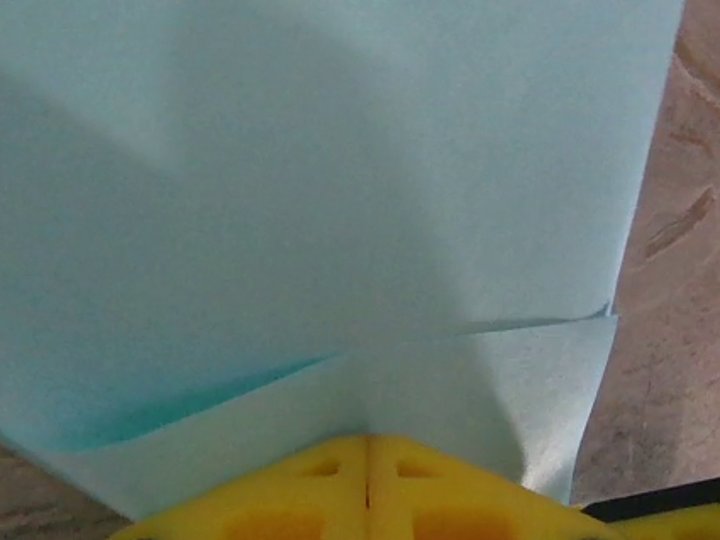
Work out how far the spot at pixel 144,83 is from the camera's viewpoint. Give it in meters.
Approximately 0.062 m.

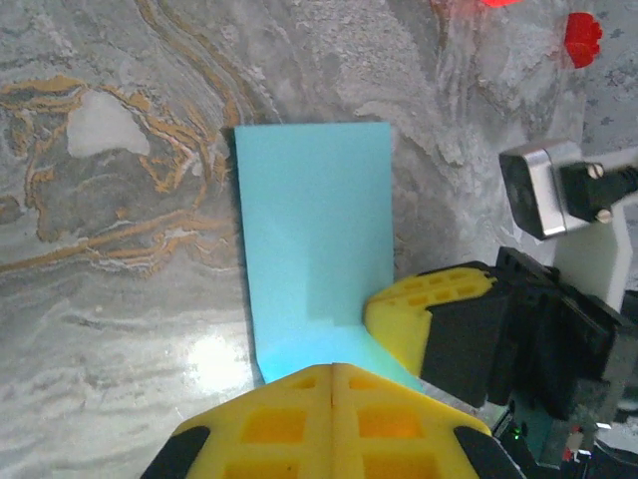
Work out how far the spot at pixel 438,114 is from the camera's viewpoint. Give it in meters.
Approximately 0.238 m.

